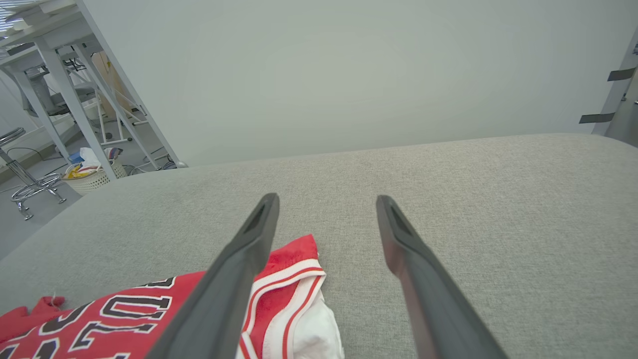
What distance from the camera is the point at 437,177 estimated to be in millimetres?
327

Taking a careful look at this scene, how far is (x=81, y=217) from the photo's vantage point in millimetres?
449

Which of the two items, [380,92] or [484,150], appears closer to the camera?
[484,150]

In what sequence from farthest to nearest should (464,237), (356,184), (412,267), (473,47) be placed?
1. (473,47)
2. (356,184)
3. (464,237)
4. (412,267)

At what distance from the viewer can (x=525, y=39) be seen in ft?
1.477

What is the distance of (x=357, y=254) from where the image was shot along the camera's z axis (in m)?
0.252

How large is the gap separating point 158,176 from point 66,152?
1648 millimetres

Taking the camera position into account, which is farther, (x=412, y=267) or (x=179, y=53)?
(x=179, y=53)

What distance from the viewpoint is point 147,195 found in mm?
452

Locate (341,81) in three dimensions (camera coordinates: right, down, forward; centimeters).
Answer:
(5.4, -22.7, 57.0)

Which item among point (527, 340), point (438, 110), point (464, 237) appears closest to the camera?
point (527, 340)

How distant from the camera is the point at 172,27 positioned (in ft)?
1.871

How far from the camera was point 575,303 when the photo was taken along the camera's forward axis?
0.179 m

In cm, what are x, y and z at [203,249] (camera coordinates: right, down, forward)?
(-14.2, 8.8, 30.2)

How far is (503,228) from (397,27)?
16.76 inches

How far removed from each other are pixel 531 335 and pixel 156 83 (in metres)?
0.885

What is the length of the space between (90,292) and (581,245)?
20.88 inches

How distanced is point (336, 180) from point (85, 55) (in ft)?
4.902

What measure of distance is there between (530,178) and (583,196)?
0.174ft

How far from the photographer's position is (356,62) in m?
0.537

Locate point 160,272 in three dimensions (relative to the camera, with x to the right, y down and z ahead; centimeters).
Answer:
(-18.8, 11.2, 28.6)

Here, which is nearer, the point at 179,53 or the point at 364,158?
the point at 364,158

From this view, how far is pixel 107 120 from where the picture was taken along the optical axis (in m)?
2.433
